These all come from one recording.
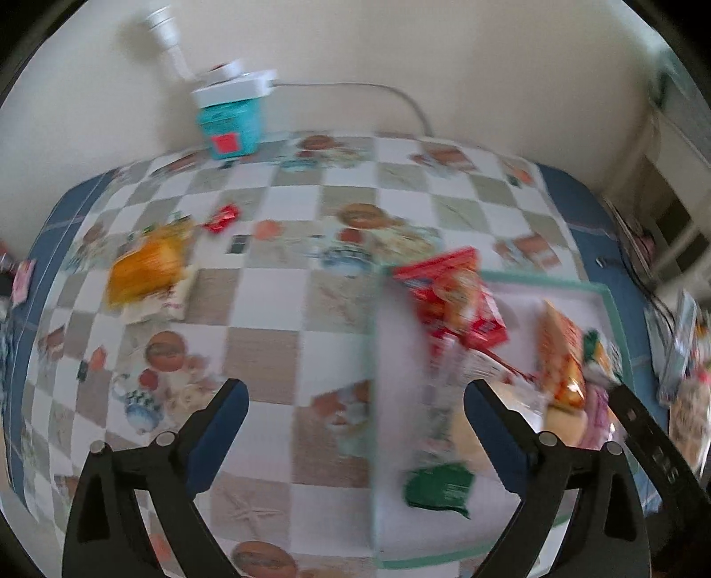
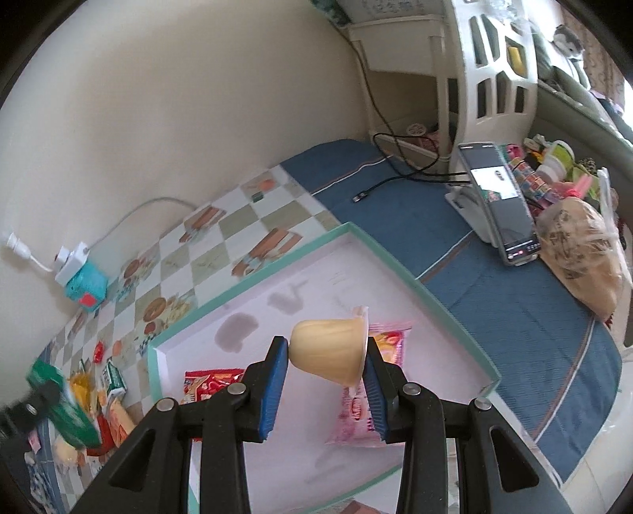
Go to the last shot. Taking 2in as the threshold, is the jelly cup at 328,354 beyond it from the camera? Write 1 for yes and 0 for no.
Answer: 1
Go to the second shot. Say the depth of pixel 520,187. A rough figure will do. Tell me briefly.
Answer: It's 10in away.
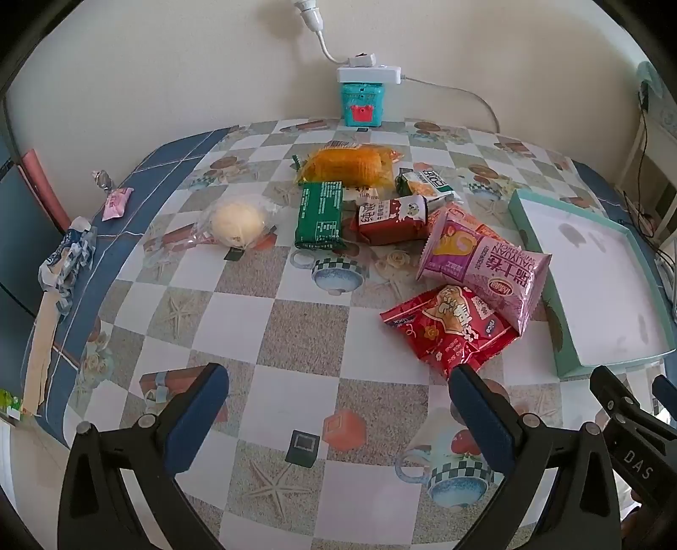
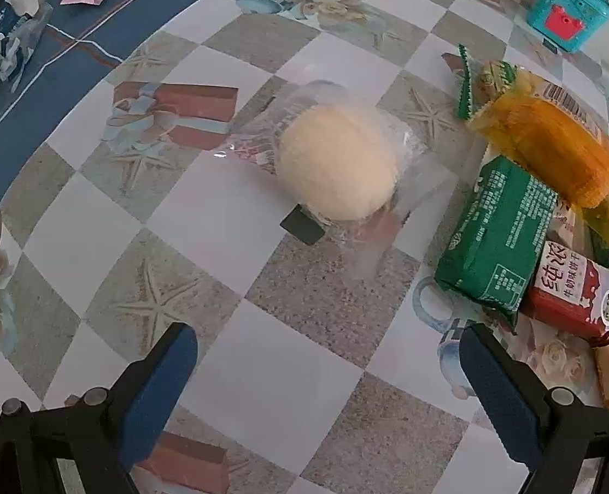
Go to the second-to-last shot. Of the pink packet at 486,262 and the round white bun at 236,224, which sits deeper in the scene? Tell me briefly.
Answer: The round white bun, I'd say.
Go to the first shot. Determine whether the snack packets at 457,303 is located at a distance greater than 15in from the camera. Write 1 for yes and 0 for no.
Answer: 0
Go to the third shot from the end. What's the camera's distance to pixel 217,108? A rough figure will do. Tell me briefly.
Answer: Looks like 14in.
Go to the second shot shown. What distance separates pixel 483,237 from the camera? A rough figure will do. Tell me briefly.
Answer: The depth is 10in.
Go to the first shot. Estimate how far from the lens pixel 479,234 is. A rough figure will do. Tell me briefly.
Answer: Its depth is about 11in.
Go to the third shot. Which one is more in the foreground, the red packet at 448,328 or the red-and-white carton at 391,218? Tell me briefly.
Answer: The red packet is closer to the camera.
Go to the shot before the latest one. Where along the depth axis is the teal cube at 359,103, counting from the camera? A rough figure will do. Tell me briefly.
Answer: Its depth is about 15in.
